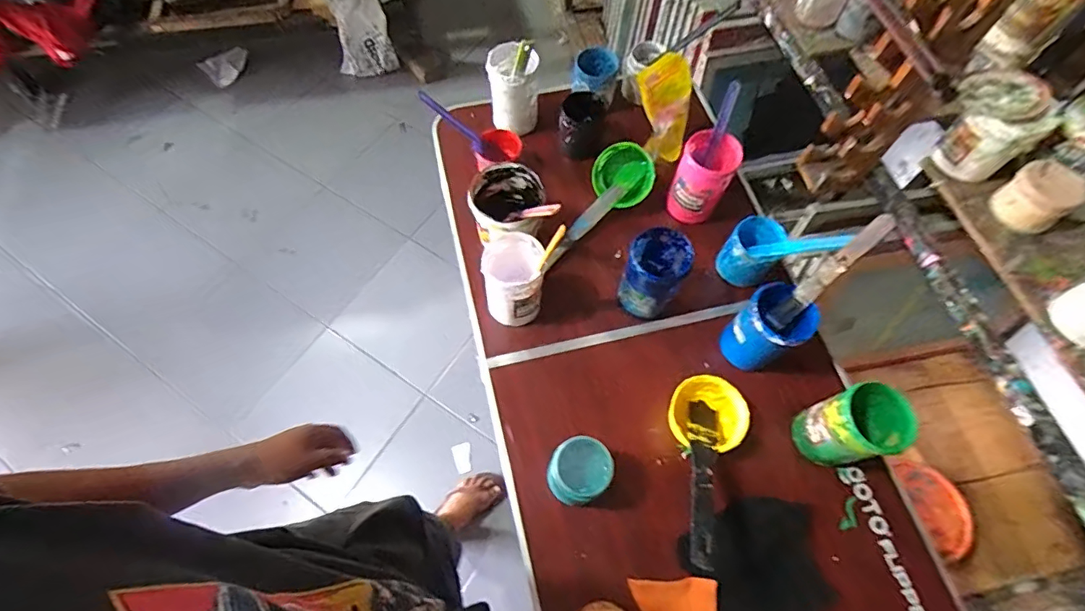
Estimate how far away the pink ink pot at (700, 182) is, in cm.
94.6
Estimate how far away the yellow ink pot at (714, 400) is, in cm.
79.3
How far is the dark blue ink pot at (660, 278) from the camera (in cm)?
86.0
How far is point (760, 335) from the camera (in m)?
0.766
